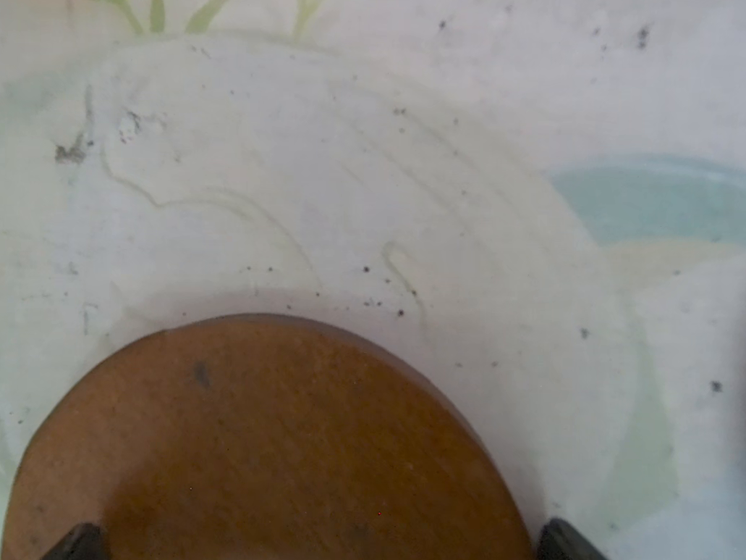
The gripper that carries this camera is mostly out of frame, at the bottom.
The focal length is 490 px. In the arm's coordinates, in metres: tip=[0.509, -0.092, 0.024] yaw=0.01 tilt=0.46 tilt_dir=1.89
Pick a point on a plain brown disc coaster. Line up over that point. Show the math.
Plain brown disc coaster: pixel (271, 427)
Spot straight below the gripper: (319, 558)
Error right in the picture ≈ -0.008 m
Error up in the picture ≈ 0.025 m
Picture right, in the arm's axes = (cos(yaw), sin(yaw)) = (cos(0.01), sin(0.01)) = (1.000, 0.010)
Picture up, in the arm's axes = (-sin(yaw), cos(yaw)) = (-0.010, 1.000)
Move = error right * picture right + error up * picture up = -0.008 * (1.000, 0.010) + 0.025 * (-0.010, 1.000) = (-0.008, 0.025) m
Target = tip + move = (0.509, -0.092) + (-0.008, 0.025) = (0.501, -0.067) m
Distance to move = sqrt((-0.008)^2 + 0.025^2) = 0.026 m
Already lined up (within 0.02 m)? 0.026 >= 0.02, so no
